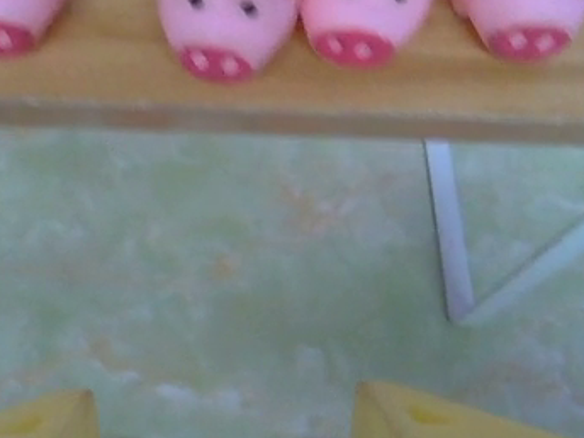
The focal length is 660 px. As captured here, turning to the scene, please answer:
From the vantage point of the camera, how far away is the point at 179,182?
317 millimetres

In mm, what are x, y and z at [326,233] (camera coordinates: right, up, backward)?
(15, -6, -317)

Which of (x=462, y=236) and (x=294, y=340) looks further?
(x=462, y=236)

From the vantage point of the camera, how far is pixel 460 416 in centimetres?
8.2

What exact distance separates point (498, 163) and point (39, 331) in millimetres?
235

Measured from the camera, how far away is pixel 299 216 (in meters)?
0.319

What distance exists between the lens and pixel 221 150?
0.328m

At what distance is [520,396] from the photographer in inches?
11.77

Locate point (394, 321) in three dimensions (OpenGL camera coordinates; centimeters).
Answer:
(4.4, -4.5, -30.4)

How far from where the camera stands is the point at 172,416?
27.3cm

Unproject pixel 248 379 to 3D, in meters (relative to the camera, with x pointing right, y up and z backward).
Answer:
(-0.019, -0.067, -0.284)

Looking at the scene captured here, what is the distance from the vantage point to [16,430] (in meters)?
0.075

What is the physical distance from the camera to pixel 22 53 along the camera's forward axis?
0.469 ft

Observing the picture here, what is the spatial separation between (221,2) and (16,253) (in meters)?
0.203

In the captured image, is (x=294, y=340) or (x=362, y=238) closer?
(x=294, y=340)

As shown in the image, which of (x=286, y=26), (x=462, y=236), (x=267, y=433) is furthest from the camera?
(x=462, y=236)

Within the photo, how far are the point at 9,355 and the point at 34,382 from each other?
0.016 m

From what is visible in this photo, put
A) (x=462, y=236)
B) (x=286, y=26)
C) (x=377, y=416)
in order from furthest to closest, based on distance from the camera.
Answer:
(x=462, y=236) > (x=286, y=26) > (x=377, y=416)

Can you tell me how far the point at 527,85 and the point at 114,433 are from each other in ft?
0.666

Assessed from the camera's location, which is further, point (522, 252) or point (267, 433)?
point (522, 252)

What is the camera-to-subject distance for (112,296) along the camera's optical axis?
0.290m

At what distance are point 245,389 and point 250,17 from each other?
186 millimetres

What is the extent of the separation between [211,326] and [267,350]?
26 mm
